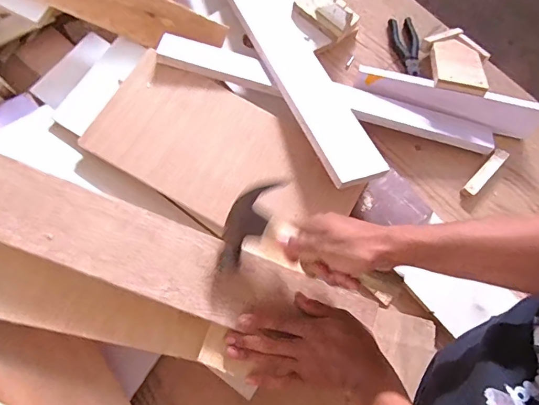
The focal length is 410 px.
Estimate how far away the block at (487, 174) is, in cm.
68.5
